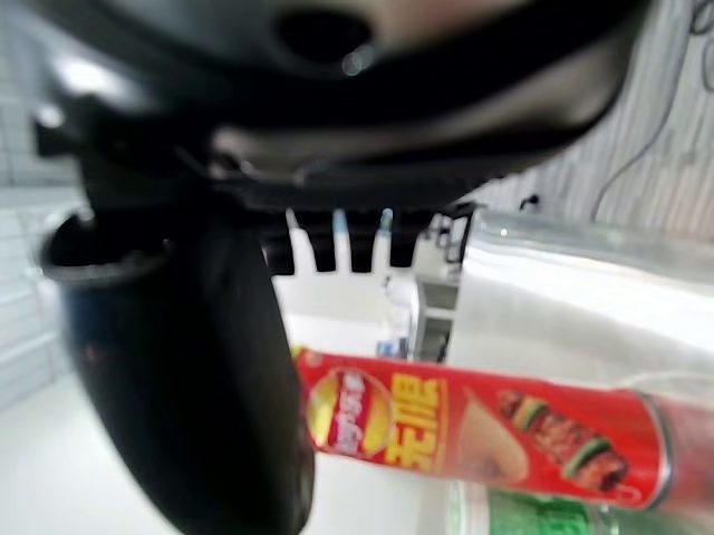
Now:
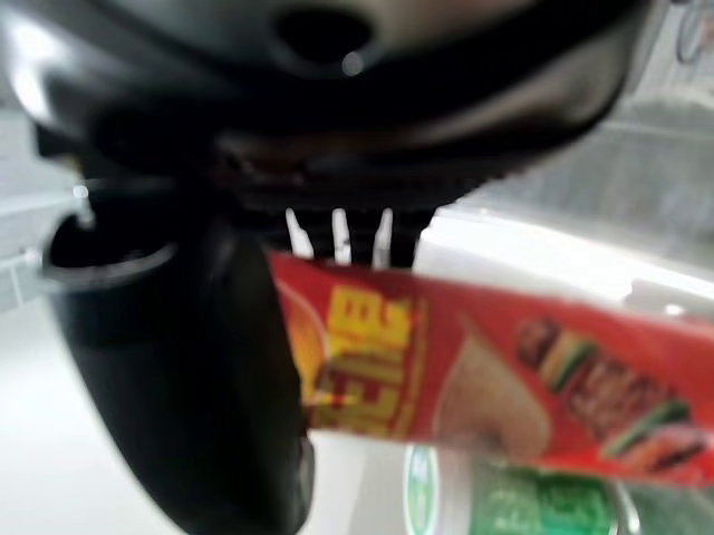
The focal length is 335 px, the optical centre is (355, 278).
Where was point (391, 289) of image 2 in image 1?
[425, 374]
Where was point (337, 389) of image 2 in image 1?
[399, 435]
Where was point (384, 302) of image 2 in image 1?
[422, 382]
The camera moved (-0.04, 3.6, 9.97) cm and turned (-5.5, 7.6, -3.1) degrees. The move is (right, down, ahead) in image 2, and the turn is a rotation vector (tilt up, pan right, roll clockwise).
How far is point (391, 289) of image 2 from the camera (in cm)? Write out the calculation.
Same point in image 1: (425, 374)
Lens distortion: small
Without the rotation = (425, 374) rotated by (5.5, -7.6, 3.1) degrees = (374, 341)
Parallax in y = 341 - 289 = 52 px
Pixels from centre = 341 - 278 = 63 px
Depth = (focal length * move down - pixels from centre * move ahead) / parallax = (335 * 3.6 - 63 * 9.97) / 52 = (1206 - 628.11) / 52 = 577.89 / 52 = 11.1 cm
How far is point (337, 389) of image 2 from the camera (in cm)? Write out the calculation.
Same point in image 1: (399, 435)
Lens distortion: small
Without the rotation = (399, 435) rotated by (5.5, -7.6, 3.1) degrees = (346, 397)
Parallax in x = 346 - 337 = 9 px, too small to triangulate
Estimated depth ~ 10.3 cm
